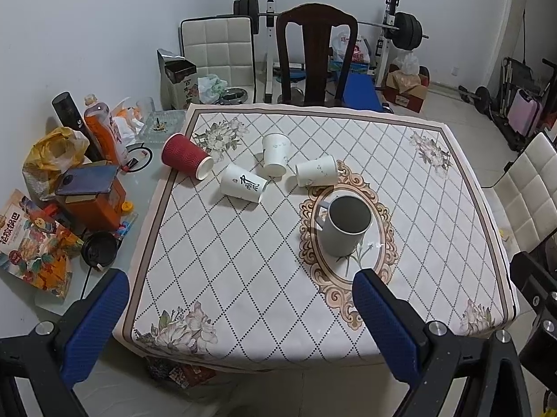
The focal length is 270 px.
Question: If the robot picked up the red ribbed cup at column 181, row 155, which horizontal direction would it need to carry it to reach the bottle at column 97, row 117? Return JSON.
Answer: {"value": "left"}

Question: Can you confirm whether the red ribbed cup at column 181, row 155 is wider than 0.03 m? Return JSON.
Answer: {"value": true}

Question: Which direction, right or left, would a robot push the white cup at column 238, row 183 to get it to the bottle at column 97, row 117? Return JSON.
Answer: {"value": "left"}

Question: If we moved the snack bag at column 26, row 243 instead of the camera, which way sideways would it need to go to be horizontally centred in the photo? Return JSON.
Answer: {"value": "right"}

Question: Is the width of the white cup at column 238, row 183 shorter than 0.04 m? Return JSON.
Answer: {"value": false}

Question: Does moving the red ribbed cup at column 181, row 155 to where the snack bag at column 26, row 243 is mean moving it farther from the camera or closer to the camera? Return JSON.
Answer: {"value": "closer"}

Question: Take the bottle at column 97, row 117 as the reference point: in the frame, is the white cup at column 238, row 183 up or down from it? Return JSON.
Answer: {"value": "down"}

